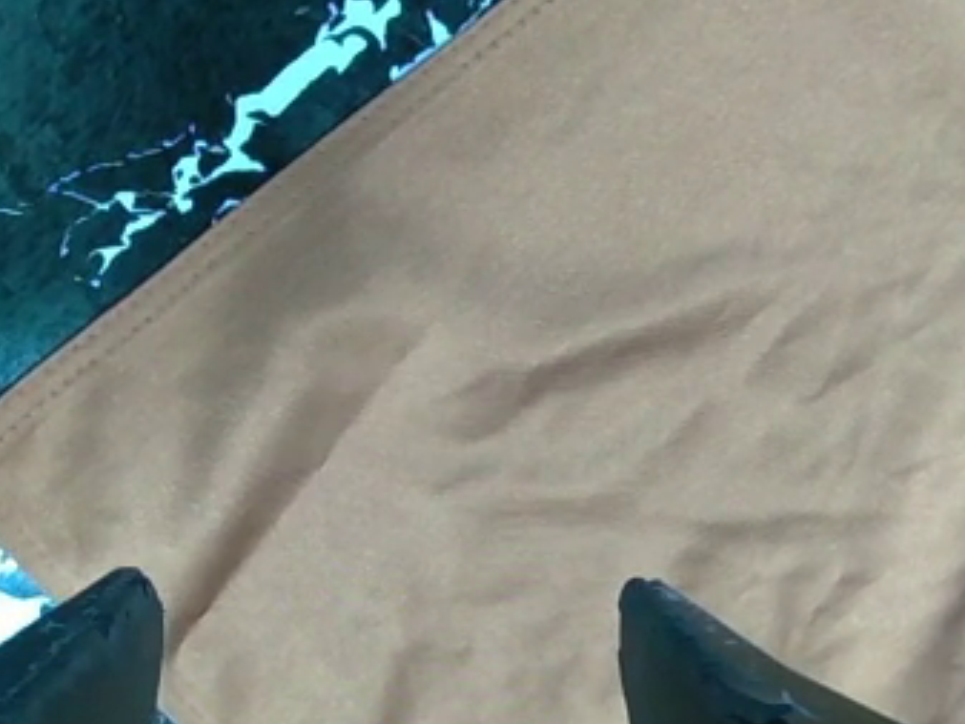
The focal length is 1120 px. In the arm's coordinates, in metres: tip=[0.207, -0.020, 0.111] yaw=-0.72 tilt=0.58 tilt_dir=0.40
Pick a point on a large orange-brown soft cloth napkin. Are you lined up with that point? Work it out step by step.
Large orange-brown soft cloth napkin: at (837, 264)
Going straight down, the gripper lands at: (270, 390)
Gap right in the image ≈ 0.140 m
Gap up in the image ≈ 0.023 m
Image right, in the arm's axes = (cos(yaw), sin(yaw)) = (cos(-0.72), sin(-0.72)) = (0.752, -0.659)
Image up, in the arm's axes = (-sin(yaw), cos(yaw)) = (0.659, 0.752)
Move = gap right × image right + gap up × image up = 0.140 × (0.752, -0.659) + 0.023 × (0.659, 0.752) = (0.120, -0.075) m
New position = tip + move = (0.207, -0.020) + (0.120, -0.075) = (0.327, -0.095) m
Length of the move = √(0.120² + (-0.075)²) = 0.142 m
Lined up (within 0.02 m)? 0.142 ≥ 0.02, so no
